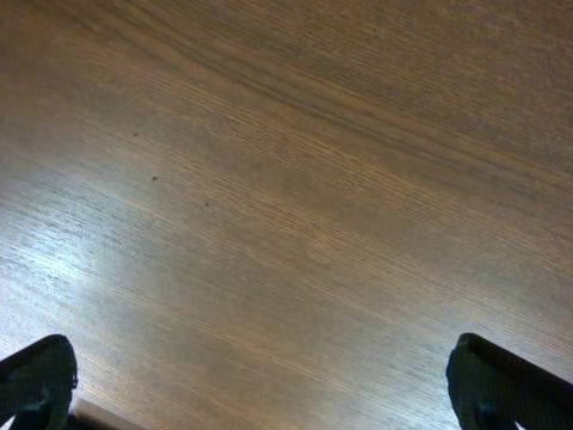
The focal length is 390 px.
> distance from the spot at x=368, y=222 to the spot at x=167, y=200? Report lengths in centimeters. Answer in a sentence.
Measured point to point, the spot at x=368, y=222 and the spot at x=167, y=200 are 14.0 cm apart.
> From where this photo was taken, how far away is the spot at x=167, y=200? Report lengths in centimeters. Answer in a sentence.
The distance between the lens and the spot at x=167, y=200 is 27.2 cm.
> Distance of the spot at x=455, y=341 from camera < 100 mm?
No.
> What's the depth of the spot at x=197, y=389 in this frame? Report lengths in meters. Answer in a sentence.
The z-distance from the camera to the spot at x=197, y=389 is 0.317 m.
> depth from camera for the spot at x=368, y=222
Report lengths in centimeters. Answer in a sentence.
The camera sees the spot at x=368, y=222 at a depth of 25.9 cm.
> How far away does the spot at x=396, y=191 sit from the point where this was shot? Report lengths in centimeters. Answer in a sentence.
From the lens, the spot at x=396, y=191 is about 25.1 cm away.
